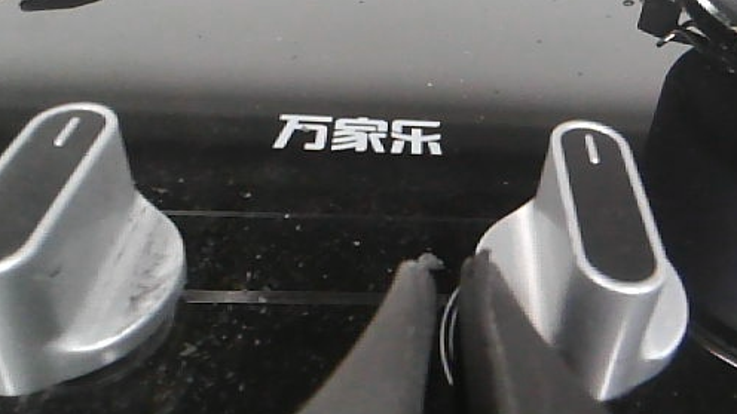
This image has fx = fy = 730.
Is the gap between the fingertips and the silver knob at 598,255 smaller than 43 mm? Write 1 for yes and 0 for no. 1
